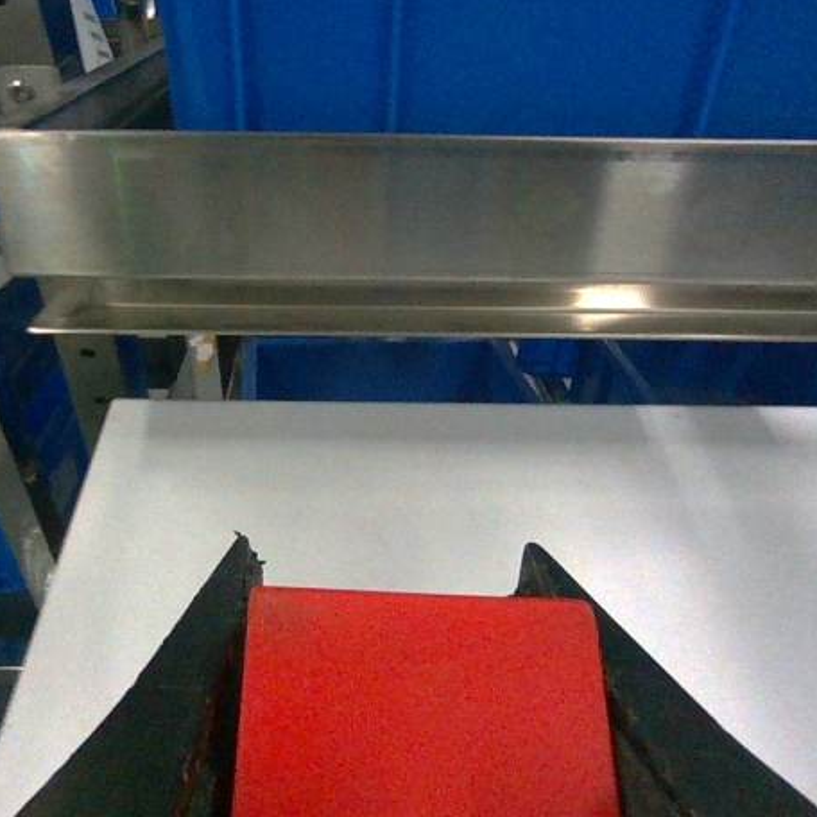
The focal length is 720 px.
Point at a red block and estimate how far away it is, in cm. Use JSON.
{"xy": [411, 705], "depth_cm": 6.7}
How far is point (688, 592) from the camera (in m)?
0.361
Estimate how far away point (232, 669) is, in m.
0.071
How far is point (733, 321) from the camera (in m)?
0.372
